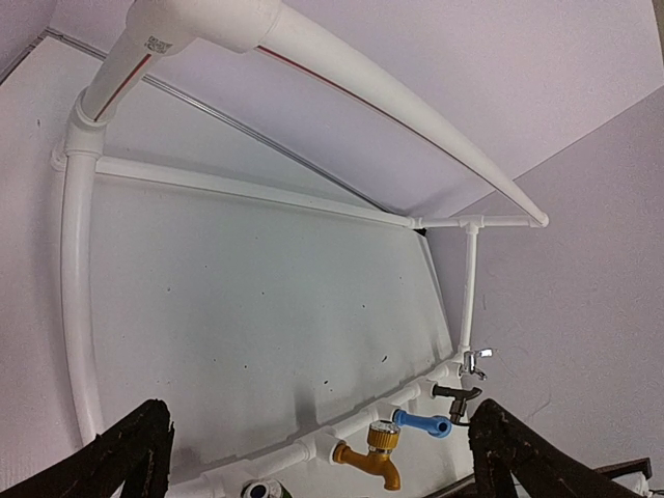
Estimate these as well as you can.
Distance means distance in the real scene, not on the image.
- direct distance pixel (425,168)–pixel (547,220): 33.5 centimeters.
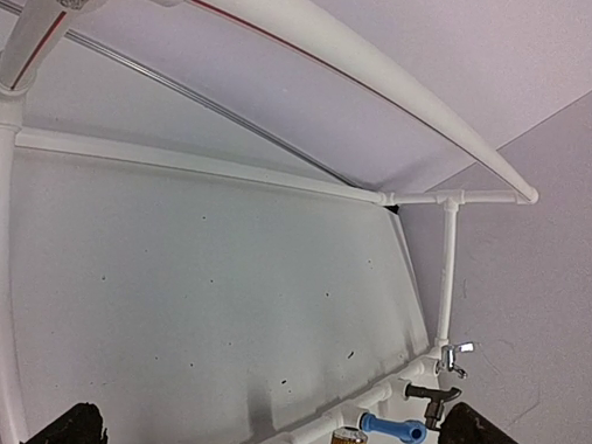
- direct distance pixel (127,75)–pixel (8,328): 47.8 centimeters.
